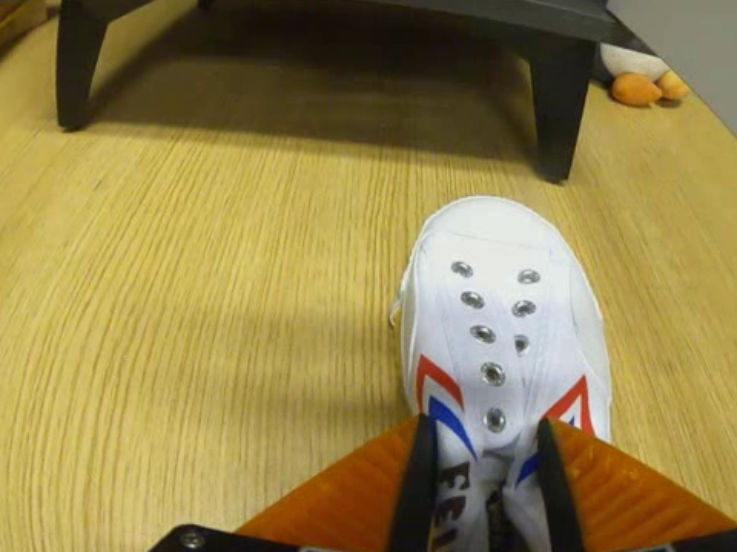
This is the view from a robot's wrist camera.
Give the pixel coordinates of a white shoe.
column 501, row 327
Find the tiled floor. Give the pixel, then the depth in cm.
I can't spot any tiled floor.
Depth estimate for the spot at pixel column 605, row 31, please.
20.6 cm.
